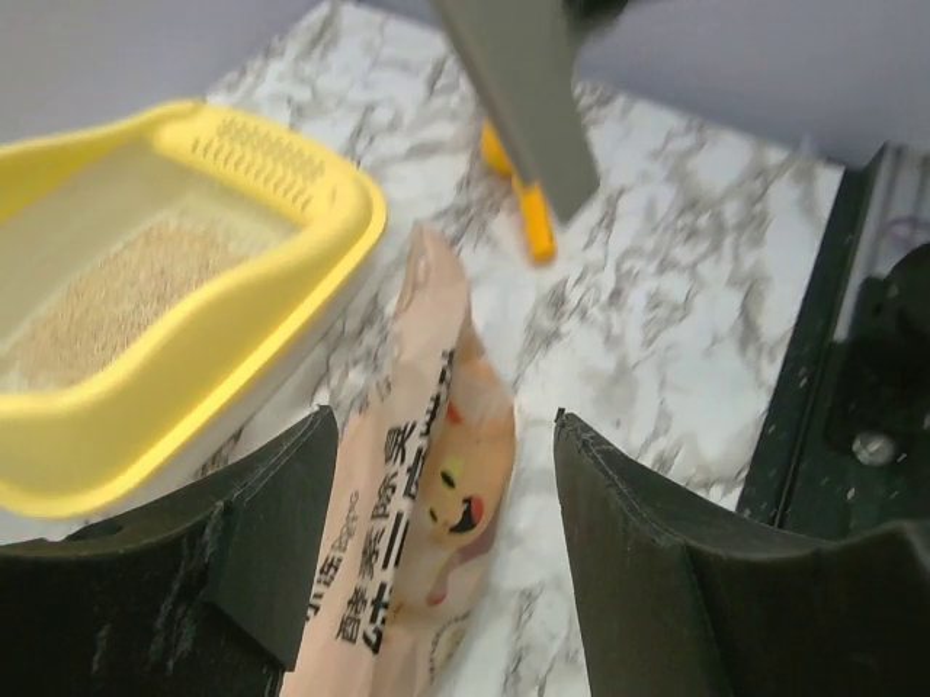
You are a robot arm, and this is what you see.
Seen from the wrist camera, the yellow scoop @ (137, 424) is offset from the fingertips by 19.9 cm to the left.
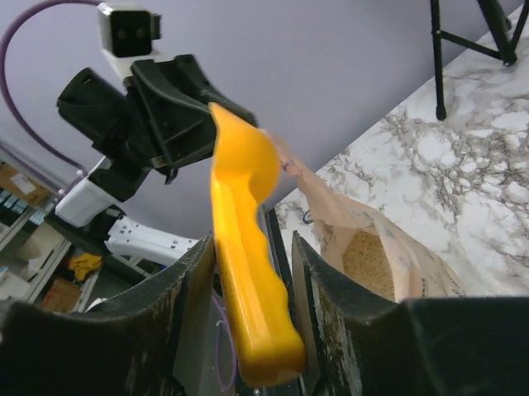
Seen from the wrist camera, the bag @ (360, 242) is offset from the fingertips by 14.1 cm to the right.
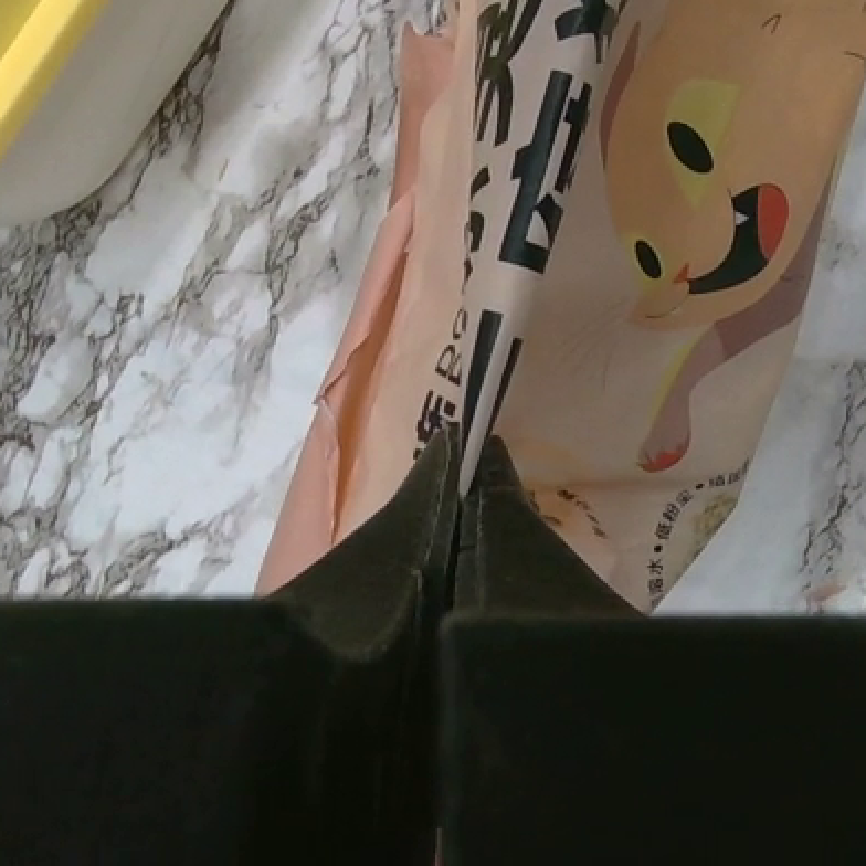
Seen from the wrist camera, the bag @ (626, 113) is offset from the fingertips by 2.8 cm to the right.
